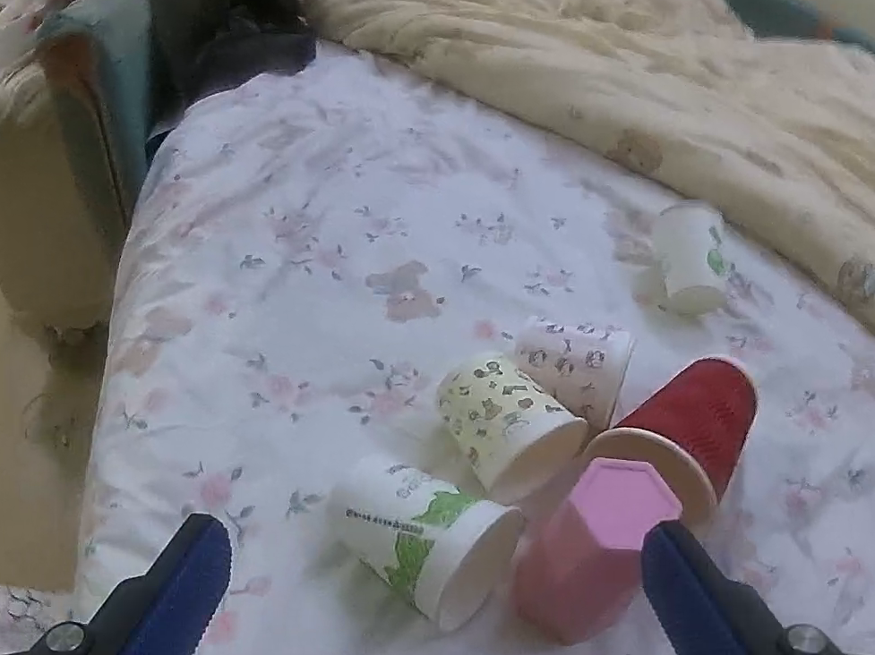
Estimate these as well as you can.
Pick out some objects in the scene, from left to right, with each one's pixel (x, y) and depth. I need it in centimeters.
1. white patterned paper cup: [442, 548], 23.2 cm
2. white patterned paper cup: [515, 436], 28.2 cm
3. pink hexagonal cup: [580, 573], 22.5 cm
4. white patterned paper cup: [584, 366], 32.7 cm
5. white patterned paper cup: [687, 237], 42.8 cm
6. red paper cup: [693, 430], 27.4 cm

